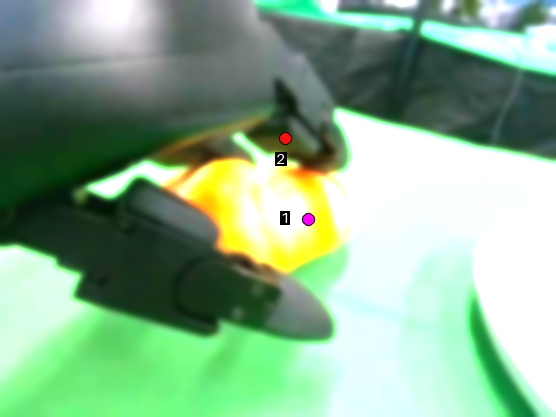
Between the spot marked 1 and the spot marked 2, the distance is 5 cm.
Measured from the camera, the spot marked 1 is 16 cm away.
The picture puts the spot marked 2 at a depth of 12 cm.
